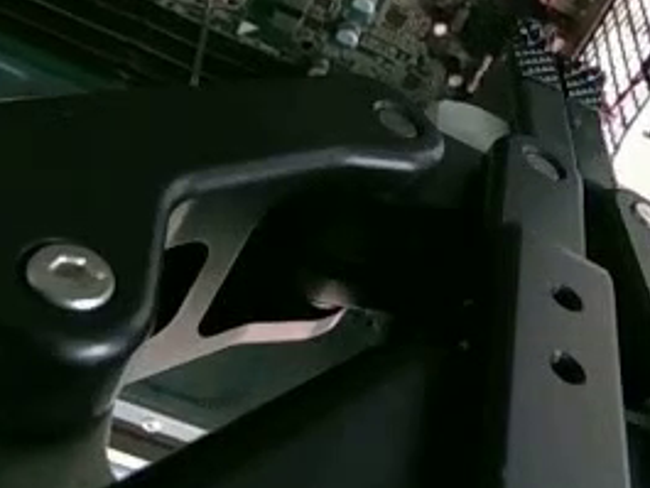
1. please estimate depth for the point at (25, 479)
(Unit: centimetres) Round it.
The depth is 7 centimetres.
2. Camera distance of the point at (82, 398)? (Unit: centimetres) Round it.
Roughly 7 centimetres from the viewpoint.
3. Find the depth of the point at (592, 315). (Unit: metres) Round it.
Looks like 0.09 metres.
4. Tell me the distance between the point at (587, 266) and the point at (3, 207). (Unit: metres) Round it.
It comes to 0.05 metres.
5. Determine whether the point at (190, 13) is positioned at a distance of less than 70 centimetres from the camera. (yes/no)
Yes.
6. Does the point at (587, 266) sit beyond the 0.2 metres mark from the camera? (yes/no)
No.
